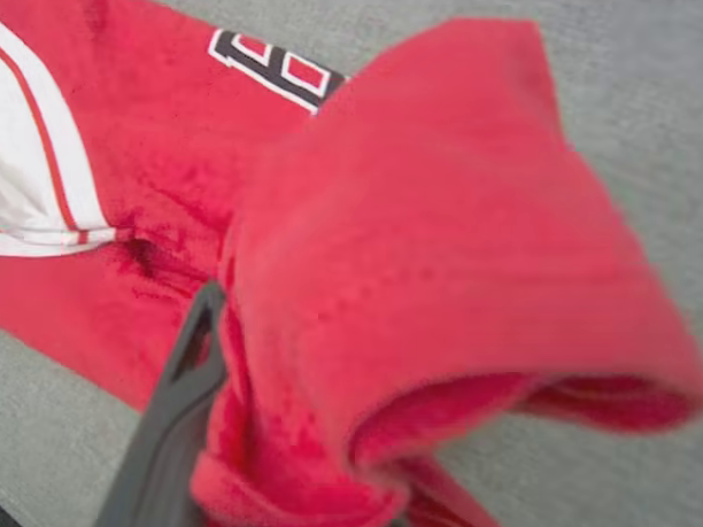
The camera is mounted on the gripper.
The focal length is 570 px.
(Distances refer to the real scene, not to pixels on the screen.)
Give an estimate of the distance between the point at x=523, y=12 and the point at x=95, y=260. approx. 18.2 centimetres
Report the point-to-point distance between the point at x=79, y=384 and the point at x=518, y=522. approx. 16.5 centimetres
Could you work out the distance between the point at x=678, y=175 and the point at x=542, y=489? approx. 10.1 centimetres
I want to know how far the point at x=79, y=384 is from the camera. approx. 21.4 centimetres
